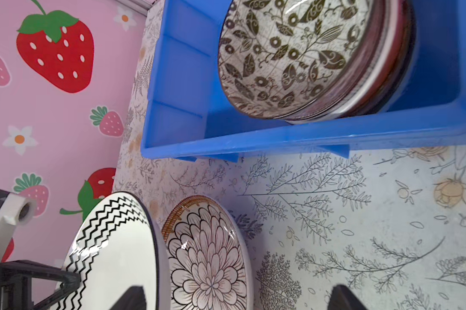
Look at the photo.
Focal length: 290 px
Suppose someone pokes the zigzag-rimmed white plate seen at (117,254) so it slides left in the picture; does it go away from the centre or toward the centre of the frame? Answer: away from the centre
Someone sharing the camera's viewpoint is told to glance toward the smooth blue plastic bin seen at (445,108). With 12 o'clock straight ahead, should they glance nearer 3 o'clock or 9 o'clock? Answer: 3 o'clock
If a curtain were drawn across the photo starting from the left edge, would the smooth blue plastic bin seen at (445,108) be hidden before the centre is? Answer: no
